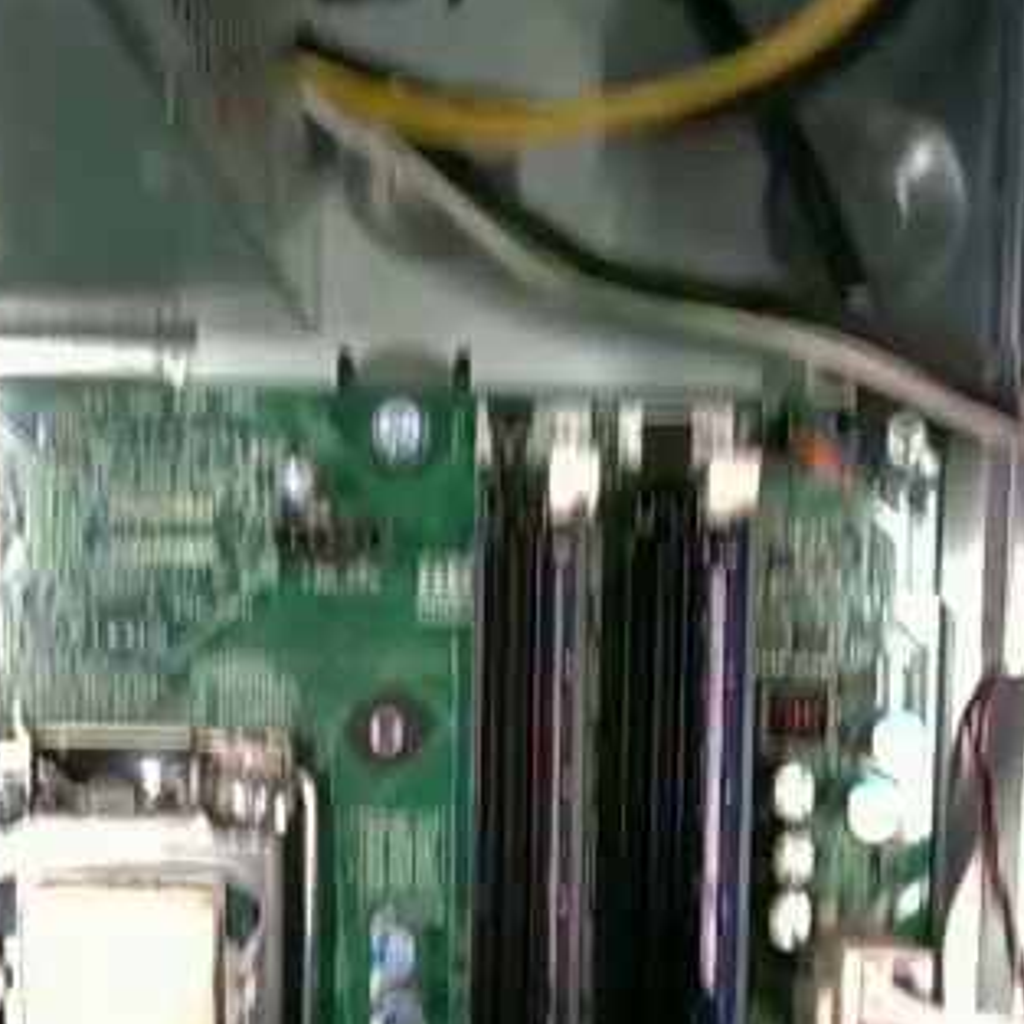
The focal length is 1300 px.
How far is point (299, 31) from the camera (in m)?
0.172
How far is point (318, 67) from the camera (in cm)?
17.1
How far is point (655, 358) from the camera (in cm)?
19.5
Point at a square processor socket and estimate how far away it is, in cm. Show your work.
Position in the image: (122, 960)
Edge pixels: (11, 994), (224, 994)
Size in the image = 224 - 11 = 213 px
Real size ≈ 3.1 cm
Depth = focal length * real size / size in the image = 1300 * 3.1 / 213 = 18.9 cm
